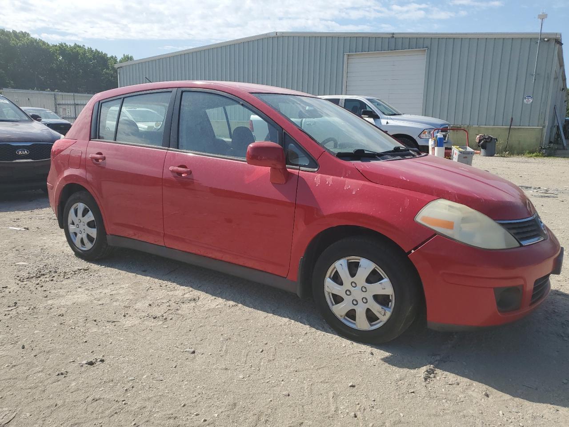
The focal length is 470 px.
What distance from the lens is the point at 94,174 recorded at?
4230mm

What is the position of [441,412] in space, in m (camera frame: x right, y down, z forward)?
(0.78, 0.99, 2.30)

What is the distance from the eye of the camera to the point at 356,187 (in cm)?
290

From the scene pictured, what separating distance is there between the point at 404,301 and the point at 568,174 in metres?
11.5

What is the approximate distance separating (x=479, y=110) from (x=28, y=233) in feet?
56.1

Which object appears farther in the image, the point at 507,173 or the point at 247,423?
the point at 507,173

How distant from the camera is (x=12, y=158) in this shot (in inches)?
287

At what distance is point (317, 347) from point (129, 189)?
2127 mm

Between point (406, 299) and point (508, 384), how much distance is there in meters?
0.70

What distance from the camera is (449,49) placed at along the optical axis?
18172mm

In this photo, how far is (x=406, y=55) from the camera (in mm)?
19078

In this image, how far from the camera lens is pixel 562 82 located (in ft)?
92.5

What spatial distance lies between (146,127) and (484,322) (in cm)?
305

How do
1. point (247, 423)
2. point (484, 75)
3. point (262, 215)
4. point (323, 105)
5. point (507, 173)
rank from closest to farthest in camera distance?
1. point (247, 423)
2. point (262, 215)
3. point (323, 105)
4. point (507, 173)
5. point (484, 75)

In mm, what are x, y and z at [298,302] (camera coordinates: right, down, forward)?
(114, 701, 3684)

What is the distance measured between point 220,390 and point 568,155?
19.7 m

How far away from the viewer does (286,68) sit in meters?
21.5

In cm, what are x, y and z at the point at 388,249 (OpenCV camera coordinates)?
(62, 21, 276)

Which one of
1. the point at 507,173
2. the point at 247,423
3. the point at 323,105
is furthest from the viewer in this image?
the point at 507,173

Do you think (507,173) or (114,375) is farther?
(507,173)

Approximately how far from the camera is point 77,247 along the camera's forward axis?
4562 mm

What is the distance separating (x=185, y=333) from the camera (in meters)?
3.08

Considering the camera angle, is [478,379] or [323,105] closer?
[478,379]
